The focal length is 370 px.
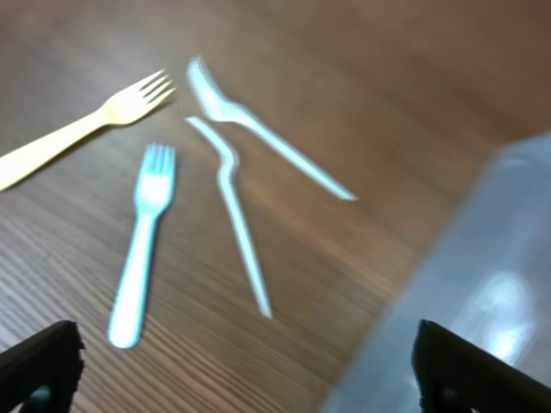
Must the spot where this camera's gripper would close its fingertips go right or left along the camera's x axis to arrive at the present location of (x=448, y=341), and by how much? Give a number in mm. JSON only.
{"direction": "right", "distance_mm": 45}

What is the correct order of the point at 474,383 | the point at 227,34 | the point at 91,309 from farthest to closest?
1. the point at 227,34
2. the point at 91,309
3. the point at 474,383

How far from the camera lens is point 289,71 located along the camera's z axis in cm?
31.1

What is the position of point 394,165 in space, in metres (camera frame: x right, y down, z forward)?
(0.099, -0.034, 0.322)

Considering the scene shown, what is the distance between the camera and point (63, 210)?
277 mm

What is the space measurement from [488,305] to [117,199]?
32.1 cm

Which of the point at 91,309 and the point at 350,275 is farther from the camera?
the point at 350,275

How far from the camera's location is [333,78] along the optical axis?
0.32 meters

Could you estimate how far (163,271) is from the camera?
28.7 centimetres

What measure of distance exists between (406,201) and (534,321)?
0.505 ft

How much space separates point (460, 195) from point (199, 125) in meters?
0.23

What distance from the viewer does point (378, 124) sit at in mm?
321

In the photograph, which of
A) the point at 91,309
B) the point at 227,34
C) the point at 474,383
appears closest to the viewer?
the point at 474,383

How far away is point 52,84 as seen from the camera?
28.1 cm

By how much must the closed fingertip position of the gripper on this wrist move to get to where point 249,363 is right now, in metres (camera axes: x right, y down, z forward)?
(-0.013, 0.091, 0.200)

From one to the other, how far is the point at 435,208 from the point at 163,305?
239 mm

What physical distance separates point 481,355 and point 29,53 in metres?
0.34

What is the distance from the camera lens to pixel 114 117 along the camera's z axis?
0.28 m

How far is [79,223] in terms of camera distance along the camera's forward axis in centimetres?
27.9

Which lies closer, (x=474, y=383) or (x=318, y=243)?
(x=474, y=383)

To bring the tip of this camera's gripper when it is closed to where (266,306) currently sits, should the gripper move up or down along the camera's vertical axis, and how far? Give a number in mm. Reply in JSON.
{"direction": "down", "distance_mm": 47}

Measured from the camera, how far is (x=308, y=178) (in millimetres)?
309

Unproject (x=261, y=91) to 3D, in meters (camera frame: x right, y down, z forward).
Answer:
(-0.012, -0.095, 0.307)

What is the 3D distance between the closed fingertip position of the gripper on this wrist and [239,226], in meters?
0.21

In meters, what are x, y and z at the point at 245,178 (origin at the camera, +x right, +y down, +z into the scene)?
(-0.025, -0.023, 0.301)

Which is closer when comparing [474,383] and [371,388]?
[474,383]

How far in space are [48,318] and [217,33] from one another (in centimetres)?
26.2
